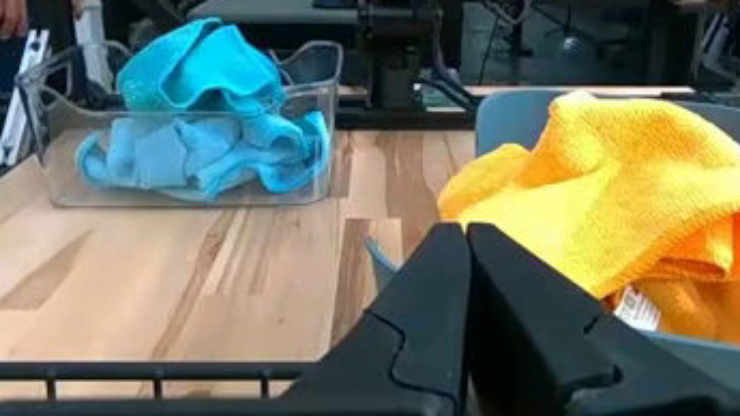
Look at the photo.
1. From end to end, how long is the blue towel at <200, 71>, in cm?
12.2 centimetres
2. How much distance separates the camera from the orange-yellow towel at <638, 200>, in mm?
297 millimetres
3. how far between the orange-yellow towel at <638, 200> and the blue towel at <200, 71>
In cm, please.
38.4 centimetres
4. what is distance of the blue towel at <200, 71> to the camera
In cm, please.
56.3 centimetres
